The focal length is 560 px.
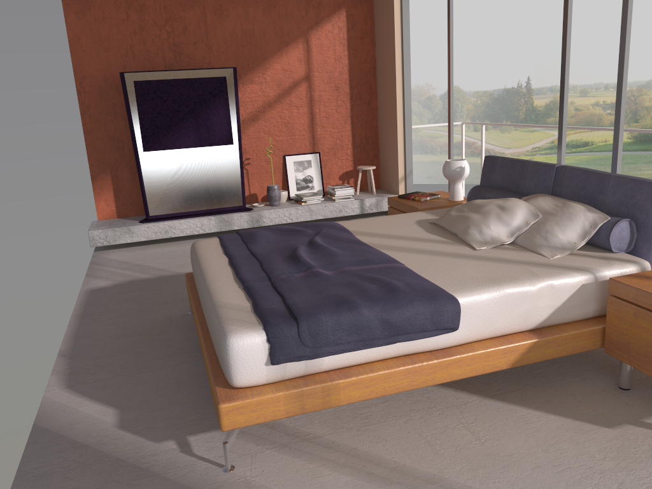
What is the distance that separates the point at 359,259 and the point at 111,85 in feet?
14.3

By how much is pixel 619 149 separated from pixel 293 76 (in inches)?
159

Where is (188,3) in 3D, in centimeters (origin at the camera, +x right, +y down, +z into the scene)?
(-151, -266, 623)

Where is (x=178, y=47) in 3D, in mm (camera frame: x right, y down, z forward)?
(-1643, -2197, 6295)

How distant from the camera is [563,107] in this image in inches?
163

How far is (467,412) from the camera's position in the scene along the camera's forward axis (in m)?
2.67

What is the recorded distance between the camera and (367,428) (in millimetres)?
2584

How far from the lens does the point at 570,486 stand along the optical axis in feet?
7.00

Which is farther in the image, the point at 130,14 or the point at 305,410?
the point at 130,14

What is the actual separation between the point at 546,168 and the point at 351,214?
10.5ft

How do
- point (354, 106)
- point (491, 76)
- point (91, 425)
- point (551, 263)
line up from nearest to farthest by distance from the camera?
point (91, 425)
point (551, 263)
point (354, 106)
point (491, 76)

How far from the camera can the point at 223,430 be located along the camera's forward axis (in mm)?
2303

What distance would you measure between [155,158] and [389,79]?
2861 mm

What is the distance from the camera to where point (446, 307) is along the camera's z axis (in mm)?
2522

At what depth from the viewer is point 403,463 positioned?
2.33 meters

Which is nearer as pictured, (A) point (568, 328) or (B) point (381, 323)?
(B) point (381, 323)

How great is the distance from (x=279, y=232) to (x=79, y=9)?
152 inches

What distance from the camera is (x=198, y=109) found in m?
6.11

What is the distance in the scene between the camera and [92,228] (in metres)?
6.00

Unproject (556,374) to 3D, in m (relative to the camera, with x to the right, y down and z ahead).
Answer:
(1.21, 0.68, 2.96)

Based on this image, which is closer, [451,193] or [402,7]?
[451,193]

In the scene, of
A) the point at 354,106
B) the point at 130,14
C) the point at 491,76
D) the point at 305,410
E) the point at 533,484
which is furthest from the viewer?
the point at 491,76

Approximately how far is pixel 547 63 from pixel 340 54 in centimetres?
1689
